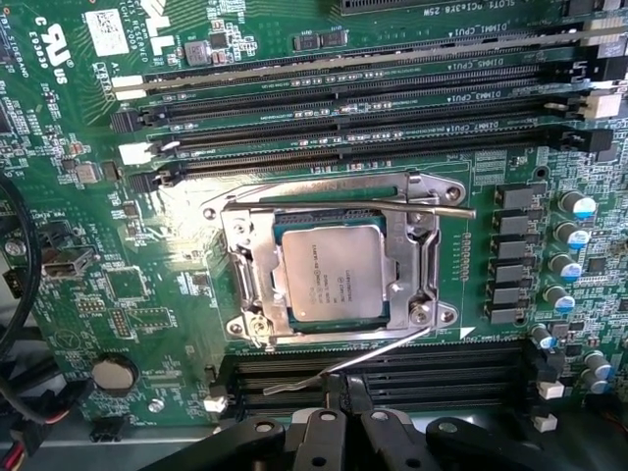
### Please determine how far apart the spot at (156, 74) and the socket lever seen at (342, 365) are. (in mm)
Straight line: 144 millimetres.

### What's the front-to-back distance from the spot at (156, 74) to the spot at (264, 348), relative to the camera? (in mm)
Just about 49 millimetres.

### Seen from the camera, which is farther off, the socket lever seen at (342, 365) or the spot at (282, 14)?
The socket lever seen at (342, 365).

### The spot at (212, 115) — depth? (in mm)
Estimated at 137 millimetres.

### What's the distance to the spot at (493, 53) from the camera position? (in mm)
The camera is 122 millimetres from the spot at (493, 53).

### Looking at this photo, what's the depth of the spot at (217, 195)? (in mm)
152 millimetres or so.

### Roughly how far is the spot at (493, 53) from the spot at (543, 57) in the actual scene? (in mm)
Roughly 18 millimetres.

